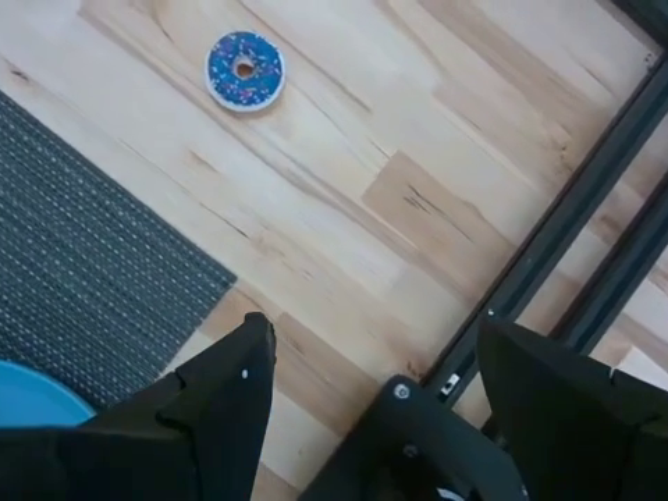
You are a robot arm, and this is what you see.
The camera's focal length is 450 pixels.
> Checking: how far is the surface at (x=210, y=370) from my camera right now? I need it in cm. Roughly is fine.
approximately 8 cm
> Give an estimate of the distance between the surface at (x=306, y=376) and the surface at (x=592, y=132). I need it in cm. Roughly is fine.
approximately 26 cm
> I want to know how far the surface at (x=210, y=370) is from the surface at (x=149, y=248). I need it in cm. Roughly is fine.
approximately 23 cm
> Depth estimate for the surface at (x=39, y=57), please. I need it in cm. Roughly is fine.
approximately 28 cm
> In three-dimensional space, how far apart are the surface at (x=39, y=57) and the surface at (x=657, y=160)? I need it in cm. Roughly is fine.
approximately 42 cm
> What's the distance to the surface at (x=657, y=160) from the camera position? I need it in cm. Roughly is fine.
approximately 32 cm
